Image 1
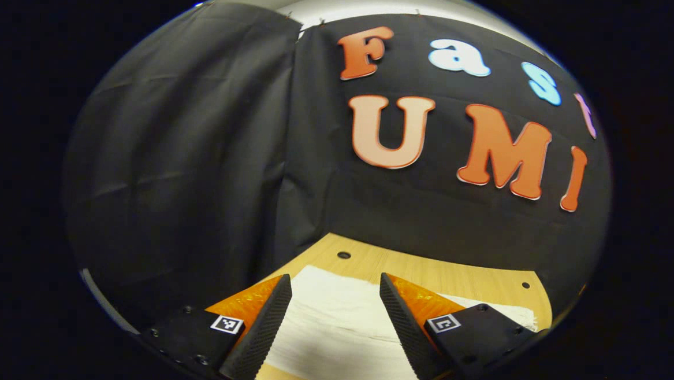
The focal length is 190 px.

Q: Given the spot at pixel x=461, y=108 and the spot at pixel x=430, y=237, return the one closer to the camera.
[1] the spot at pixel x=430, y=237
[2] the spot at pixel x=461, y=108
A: 2
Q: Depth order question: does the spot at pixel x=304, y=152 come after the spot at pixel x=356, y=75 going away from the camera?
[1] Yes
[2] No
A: 1
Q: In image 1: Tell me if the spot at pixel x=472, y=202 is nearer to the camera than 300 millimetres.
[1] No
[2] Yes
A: 1
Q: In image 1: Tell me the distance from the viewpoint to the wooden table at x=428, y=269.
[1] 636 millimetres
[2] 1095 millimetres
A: 1
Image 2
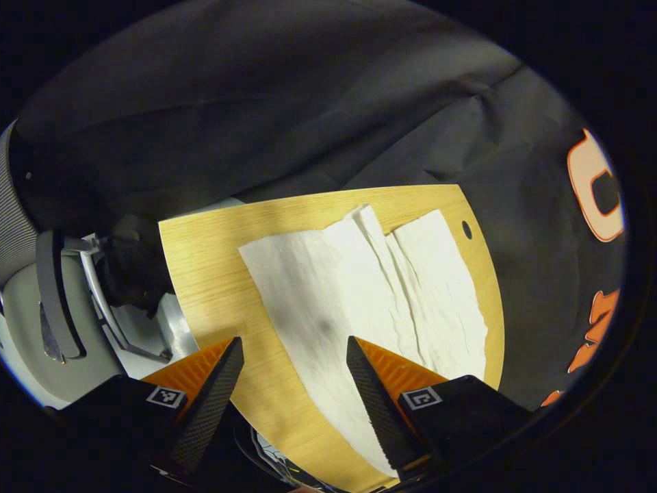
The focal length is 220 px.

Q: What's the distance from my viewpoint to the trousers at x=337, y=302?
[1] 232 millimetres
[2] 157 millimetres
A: 1
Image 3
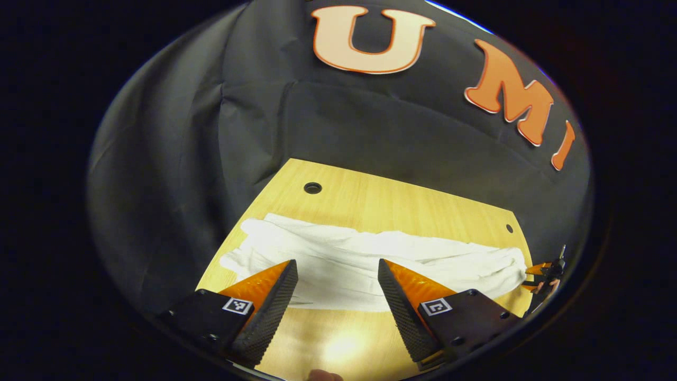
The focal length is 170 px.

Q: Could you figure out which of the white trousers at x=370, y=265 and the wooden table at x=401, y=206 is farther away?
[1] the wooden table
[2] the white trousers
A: 1
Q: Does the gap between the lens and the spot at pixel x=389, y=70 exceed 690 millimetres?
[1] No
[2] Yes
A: 1
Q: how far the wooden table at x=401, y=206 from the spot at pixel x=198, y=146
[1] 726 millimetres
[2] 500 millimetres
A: 1
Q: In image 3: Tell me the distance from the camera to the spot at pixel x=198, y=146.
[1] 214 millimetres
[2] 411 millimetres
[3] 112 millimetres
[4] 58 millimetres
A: 2
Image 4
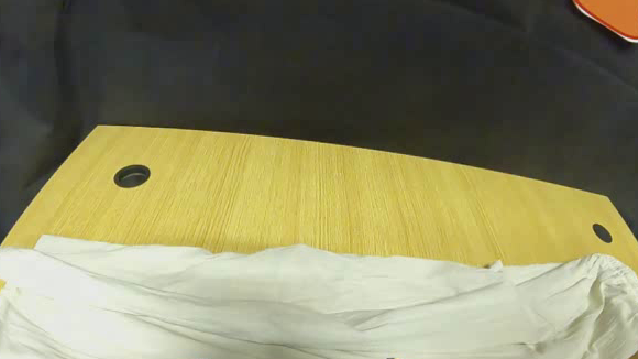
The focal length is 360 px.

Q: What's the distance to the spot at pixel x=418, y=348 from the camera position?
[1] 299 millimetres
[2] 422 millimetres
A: 1
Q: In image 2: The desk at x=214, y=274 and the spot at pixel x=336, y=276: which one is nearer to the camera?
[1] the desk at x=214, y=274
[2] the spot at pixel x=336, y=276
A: 1
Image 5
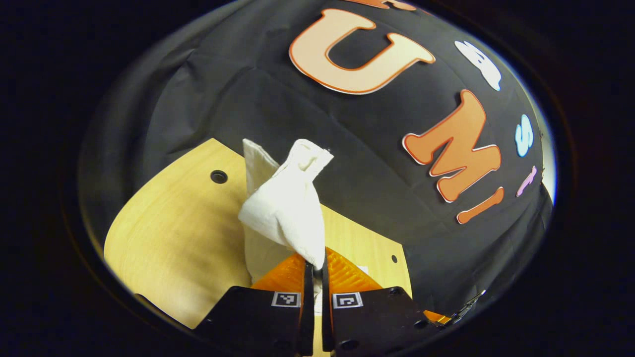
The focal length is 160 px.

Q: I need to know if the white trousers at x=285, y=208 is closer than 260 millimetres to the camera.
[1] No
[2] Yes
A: 2
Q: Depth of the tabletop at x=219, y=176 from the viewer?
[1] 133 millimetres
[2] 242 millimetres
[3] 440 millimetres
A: 3
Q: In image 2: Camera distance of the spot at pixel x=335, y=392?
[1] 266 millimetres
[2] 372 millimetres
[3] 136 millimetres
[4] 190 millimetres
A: 4
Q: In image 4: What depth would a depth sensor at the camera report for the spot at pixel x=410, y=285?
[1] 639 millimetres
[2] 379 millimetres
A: 2
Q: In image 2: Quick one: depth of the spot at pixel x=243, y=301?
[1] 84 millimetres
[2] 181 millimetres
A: 2
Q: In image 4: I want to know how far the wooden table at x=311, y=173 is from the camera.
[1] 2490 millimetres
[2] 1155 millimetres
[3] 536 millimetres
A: 3
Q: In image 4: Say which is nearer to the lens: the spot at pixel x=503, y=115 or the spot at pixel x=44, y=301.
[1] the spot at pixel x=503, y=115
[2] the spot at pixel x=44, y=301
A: 2
